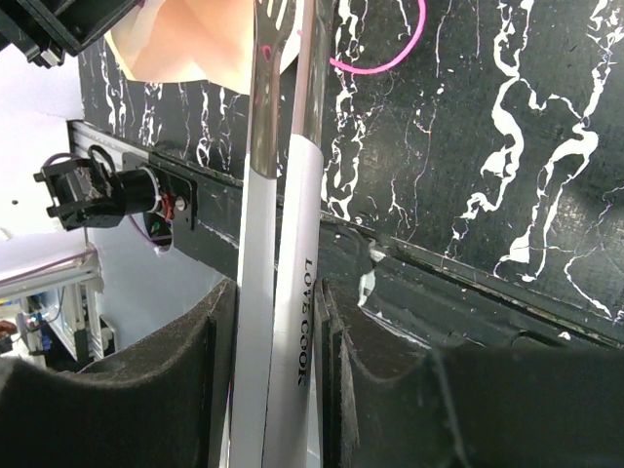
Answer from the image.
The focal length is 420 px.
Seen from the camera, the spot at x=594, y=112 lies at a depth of 9.8 in.
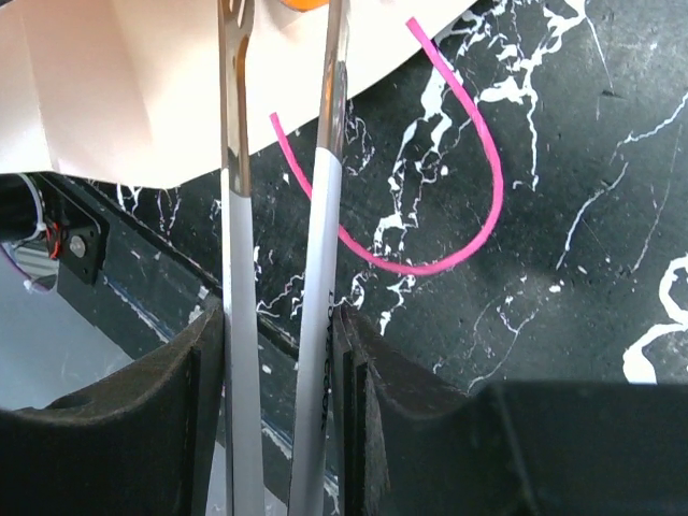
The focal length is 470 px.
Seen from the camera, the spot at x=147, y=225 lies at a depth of 14.1 in.
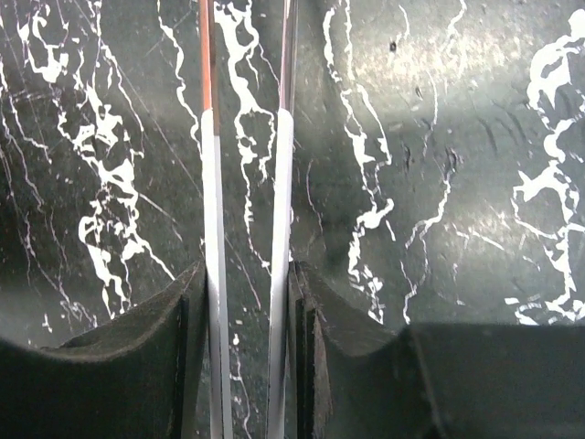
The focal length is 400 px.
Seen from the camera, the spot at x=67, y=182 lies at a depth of 10.6 in.
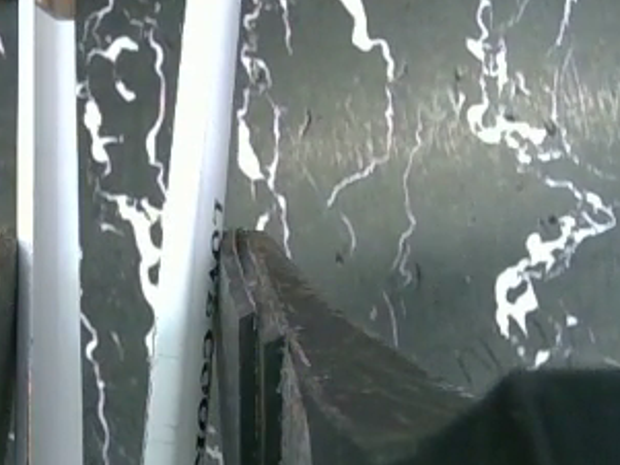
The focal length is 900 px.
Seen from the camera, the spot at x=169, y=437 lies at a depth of 5.4 in.
